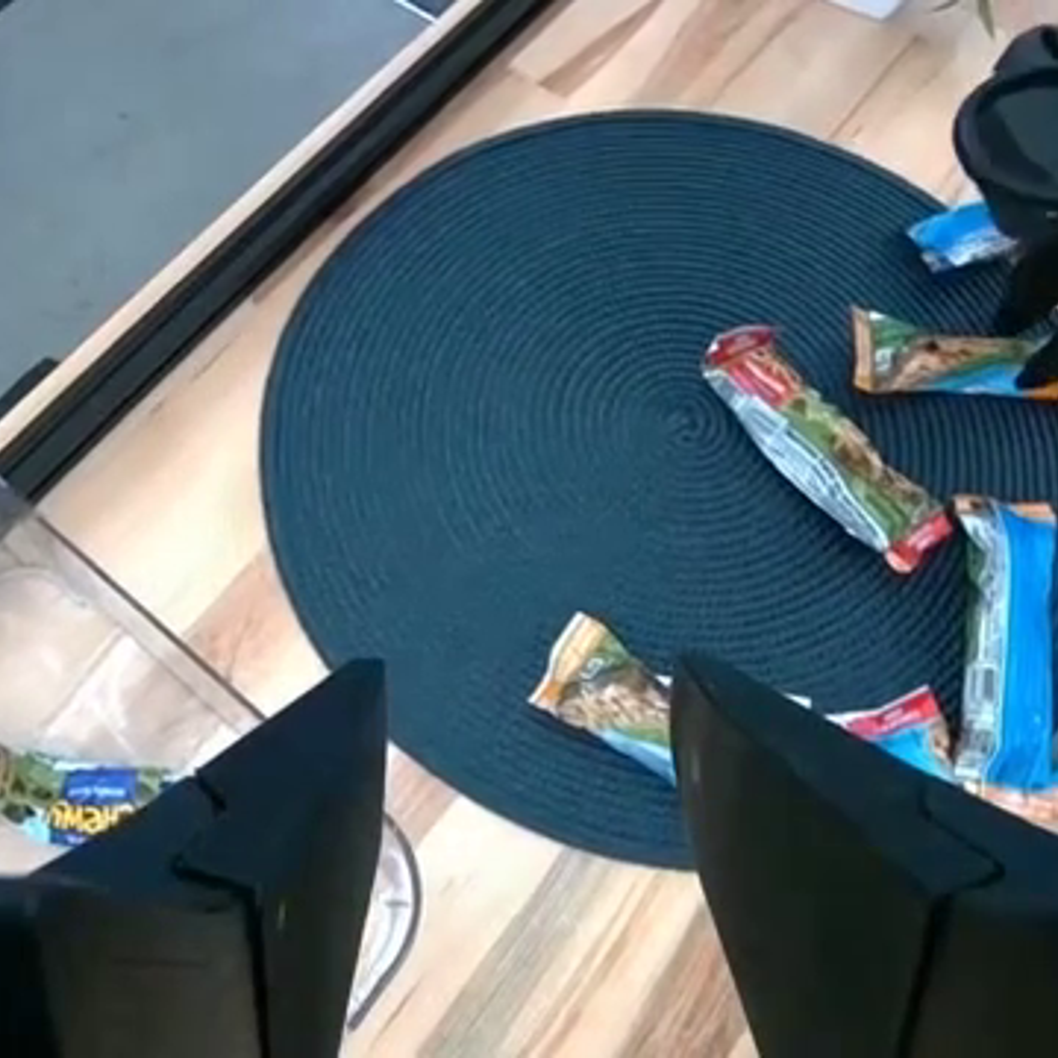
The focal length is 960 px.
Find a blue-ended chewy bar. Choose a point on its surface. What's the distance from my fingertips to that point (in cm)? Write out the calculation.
Where the fingertips would meet: at (535, 705), depth ≈ 11.0 cm
Blue-ended chewy bar: at (1006, 733), depth ≈ 36.4 cm
Forward = object depth − fingertip depth = 36.4 − 11.0 = 25.4 cm
Right of the fingertips ≈ 20.6 cm
Down from the fingertips ≈ 5.6 cm
Distance = √(forward² + right² + down²) = √(25.4² + 20.6² + 5.6²) = 33.2 cm
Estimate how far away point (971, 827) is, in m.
0.066
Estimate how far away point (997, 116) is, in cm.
31.9
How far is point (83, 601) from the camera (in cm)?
40.5
